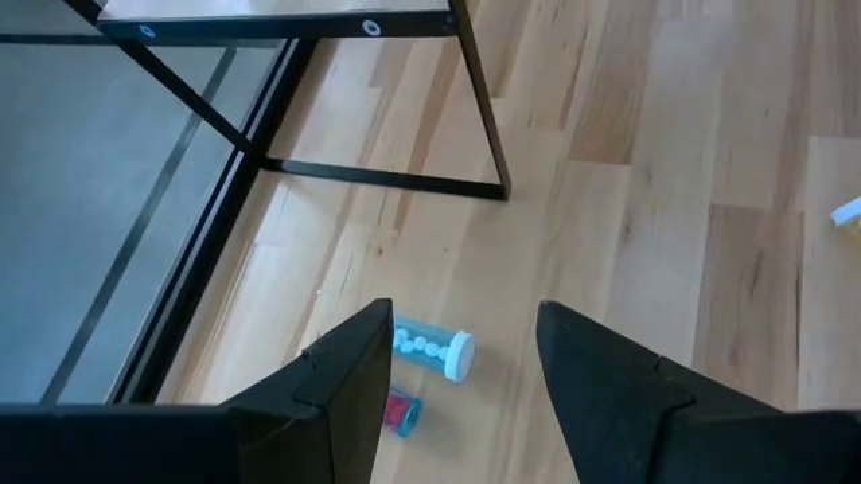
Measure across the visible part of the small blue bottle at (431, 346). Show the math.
Physical span ~ 2.2 cm
Endpoints: (426, 367), (436, 327)
Apparent span = sqrt((436 - 426)**2 + (367 - 327)**2) = 41 px
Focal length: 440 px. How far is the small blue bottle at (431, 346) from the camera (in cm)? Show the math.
Distance from the camera = focal length * physical span / apparent span = 440 * 2.2 / 41 = 23.6 cm
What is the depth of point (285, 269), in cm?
30.1
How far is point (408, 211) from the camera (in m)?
0.29
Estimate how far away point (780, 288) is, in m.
0.21
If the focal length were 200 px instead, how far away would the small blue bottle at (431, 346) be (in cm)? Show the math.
Distance from the camera = focal length * physical span / apparent span = 200 * 2.2 / 41 = 10.7 cm
